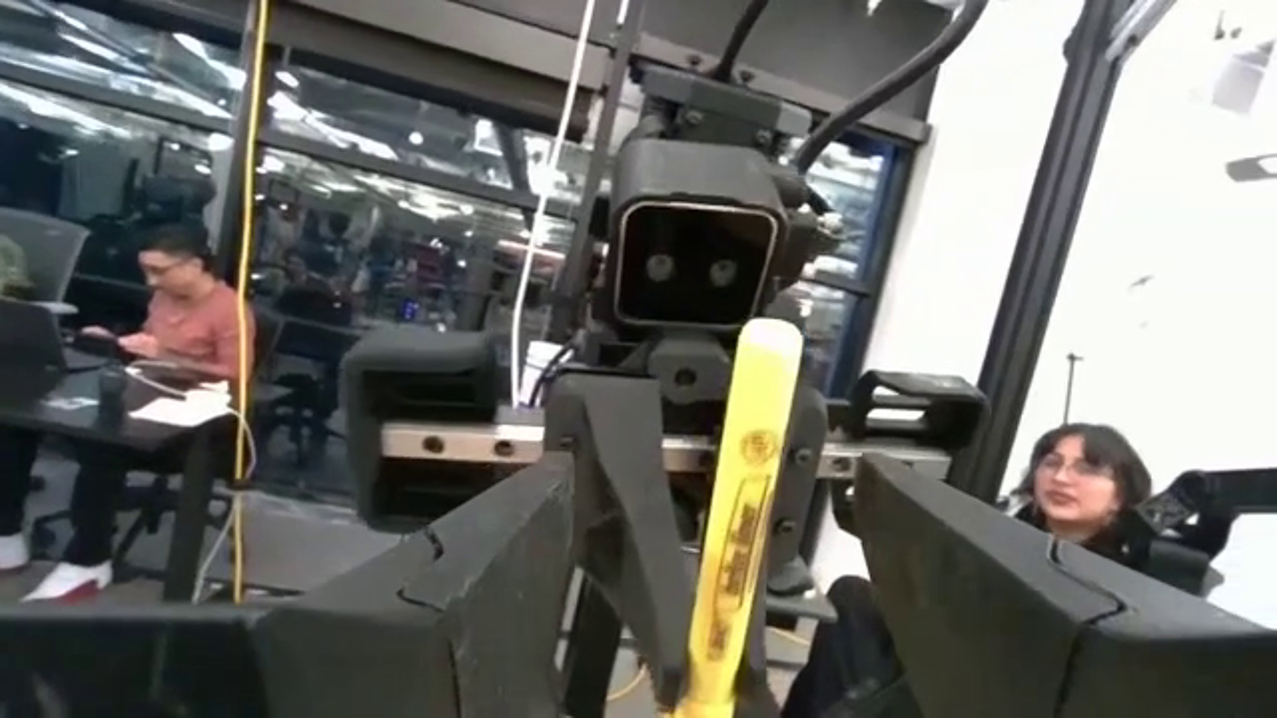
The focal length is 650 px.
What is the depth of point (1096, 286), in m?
2.845
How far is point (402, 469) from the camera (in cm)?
19.9
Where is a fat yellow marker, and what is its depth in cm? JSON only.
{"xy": [769, 350], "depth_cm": 10.7}
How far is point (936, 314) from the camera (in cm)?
313.5
